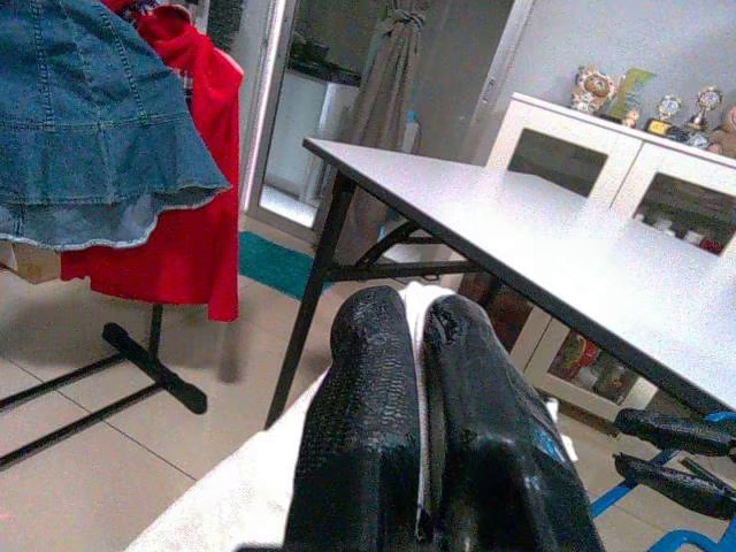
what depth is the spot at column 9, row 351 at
Approximately 103.4 centimetres.
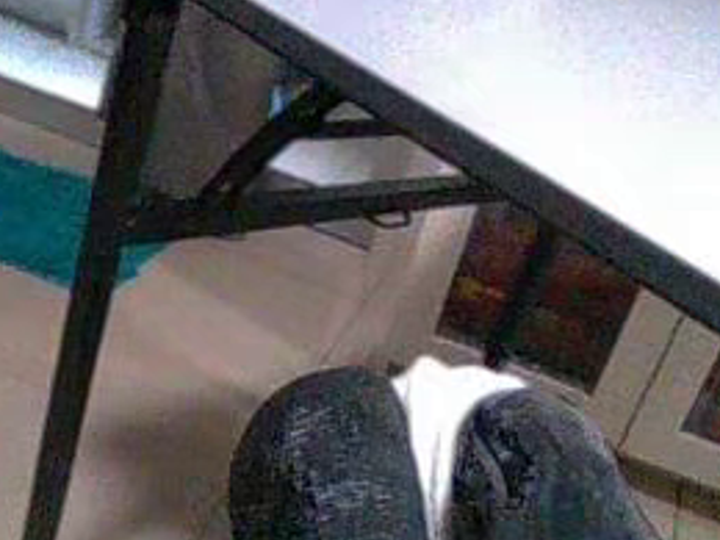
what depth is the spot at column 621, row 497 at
Approximately 7.8 centimetres.
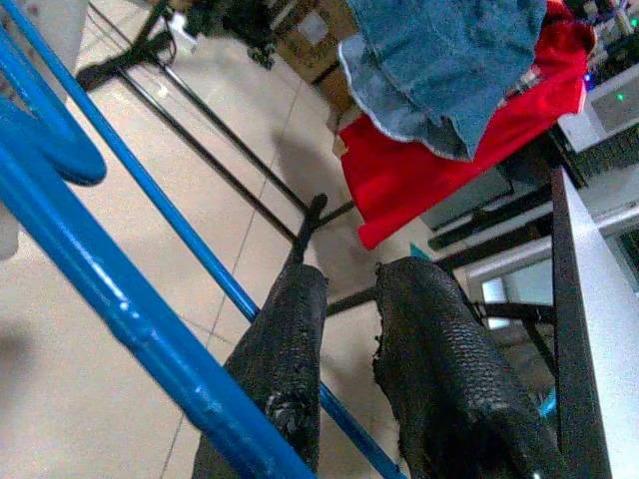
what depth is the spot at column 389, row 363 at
Approximately 8.0 centimetres.
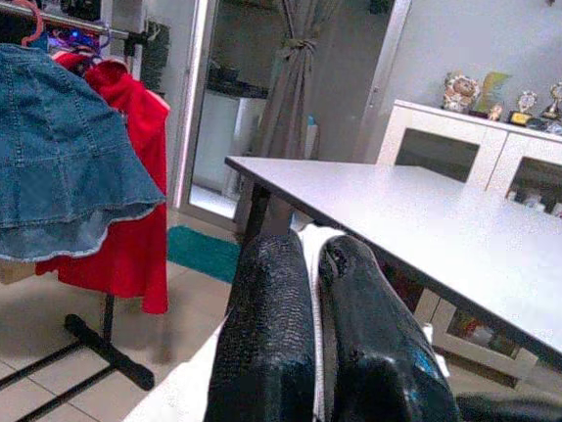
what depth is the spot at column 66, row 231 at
Approximately 77.9 centimetres.
